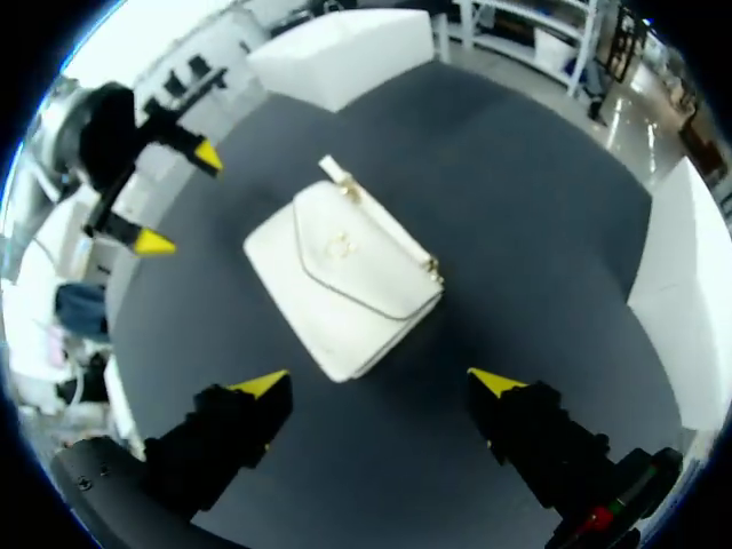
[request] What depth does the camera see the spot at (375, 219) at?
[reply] 11.7 inches.
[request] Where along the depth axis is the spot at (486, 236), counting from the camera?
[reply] 10.5 inches.
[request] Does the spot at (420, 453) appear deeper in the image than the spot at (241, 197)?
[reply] No.
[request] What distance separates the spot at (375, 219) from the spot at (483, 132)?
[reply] 9.3 inches.
